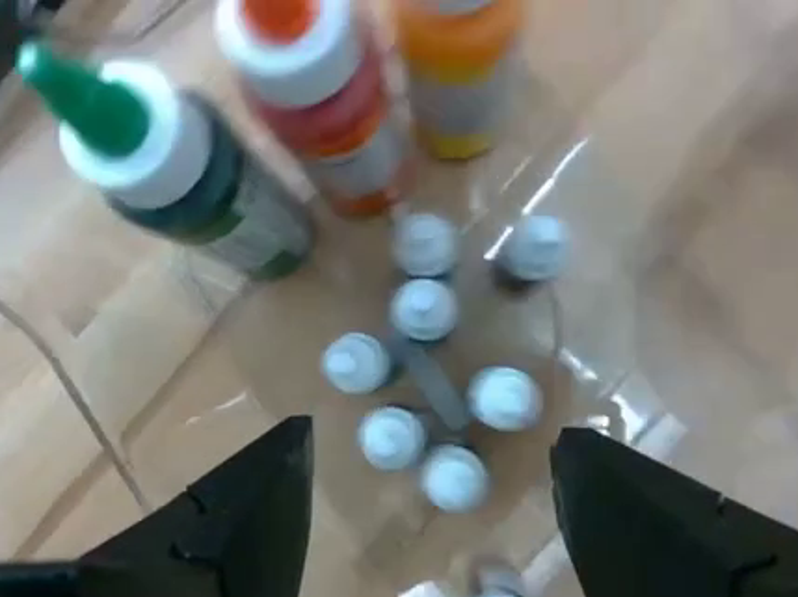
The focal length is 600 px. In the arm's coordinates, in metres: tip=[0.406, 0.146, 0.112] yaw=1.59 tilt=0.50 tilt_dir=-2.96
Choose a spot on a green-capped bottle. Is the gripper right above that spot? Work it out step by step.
Green-capped bottle: at (164, 159)
Where the gripper would land: (442, 438)
Error right in the picture ≈ -0.055 m
Error up in the picture ≈ 0.057 m
Picture right, in the arm's axes = (cos(yaw), sin(yaw)) = (cos(1.59), sin(1.59)) = (-0.019, 1.000)
Picture up, in the arm's axes = (-sin(yaw), cos(yaw)) = (-1.000, -0.019)
Move = error right * picture right + error up * picture up = -0.055 * (-0.019, 1.000) + 0.057 * (-1.000, -0.019) = (-0.056, -0.056) m
Goal = tip + move = (0.406, 0.146) + (-0.056, -0.056) = (0.350, 0.090) m
Distance to move = sqrt((-0.056)^2 + (-0.056)^2) = 0.079 m
Lined up (within 0.02 m)? 0.079 >= 0.02, so no
